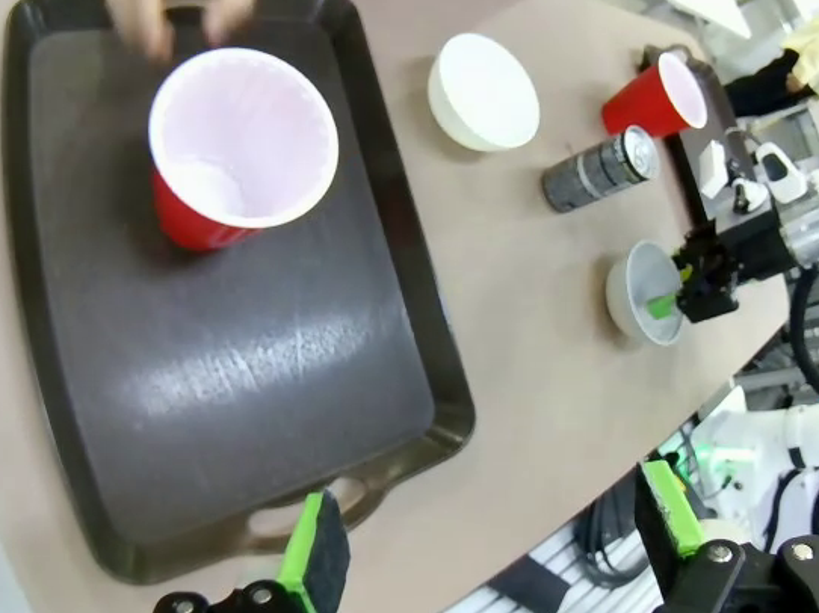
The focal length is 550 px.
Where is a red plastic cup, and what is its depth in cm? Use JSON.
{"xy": [662, 101], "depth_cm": 58.8}
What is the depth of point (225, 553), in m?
0.302
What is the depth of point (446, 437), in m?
0.425
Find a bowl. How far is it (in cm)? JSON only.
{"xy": [484, 101], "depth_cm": 49.7}
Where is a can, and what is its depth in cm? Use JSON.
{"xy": [621, 162], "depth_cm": 49.2}
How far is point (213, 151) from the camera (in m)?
0.325
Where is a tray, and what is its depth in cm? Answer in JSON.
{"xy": [228, 381], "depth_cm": 33.9}
